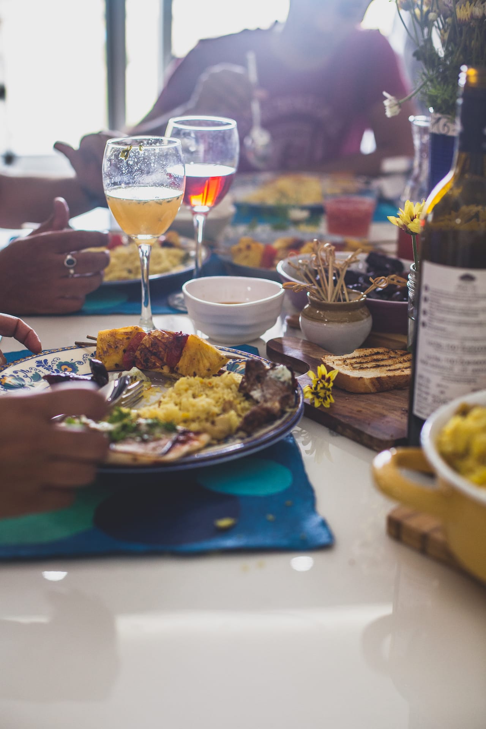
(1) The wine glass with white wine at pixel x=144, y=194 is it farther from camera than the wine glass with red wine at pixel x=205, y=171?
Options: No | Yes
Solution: No
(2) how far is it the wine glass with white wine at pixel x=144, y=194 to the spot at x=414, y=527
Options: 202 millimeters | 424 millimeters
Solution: 424 millimeters
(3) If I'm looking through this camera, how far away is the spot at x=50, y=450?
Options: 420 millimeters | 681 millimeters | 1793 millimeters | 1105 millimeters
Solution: 681 millimeters
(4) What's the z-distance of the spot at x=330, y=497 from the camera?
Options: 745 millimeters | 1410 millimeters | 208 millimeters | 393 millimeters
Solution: 745 millimeters
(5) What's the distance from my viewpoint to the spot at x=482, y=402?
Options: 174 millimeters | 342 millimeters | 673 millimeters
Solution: 673 millimeters
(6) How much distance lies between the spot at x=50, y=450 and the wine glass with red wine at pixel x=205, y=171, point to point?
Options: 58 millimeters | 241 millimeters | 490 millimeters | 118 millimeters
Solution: 490 millimeters
